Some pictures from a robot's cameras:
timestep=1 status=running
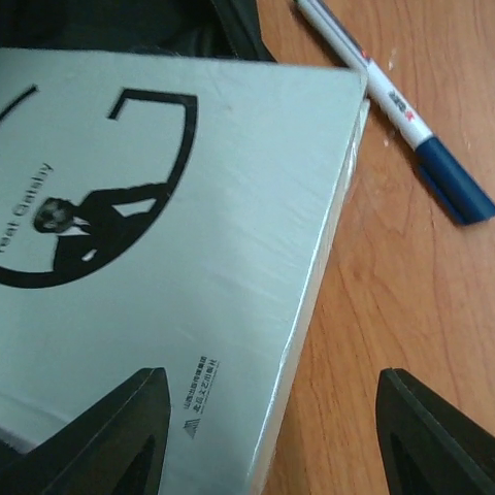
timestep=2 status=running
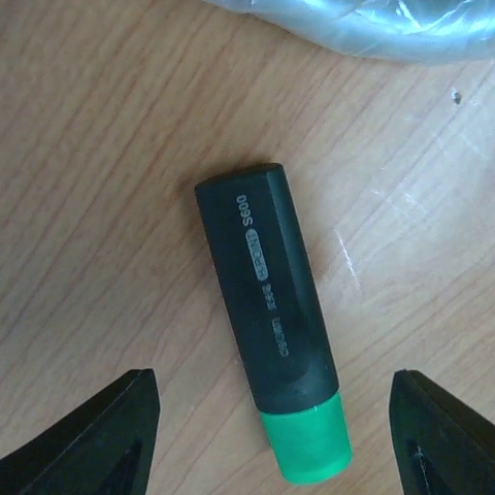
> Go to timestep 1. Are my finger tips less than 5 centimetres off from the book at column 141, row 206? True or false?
false
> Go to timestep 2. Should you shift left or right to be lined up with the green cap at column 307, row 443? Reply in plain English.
Should be right.
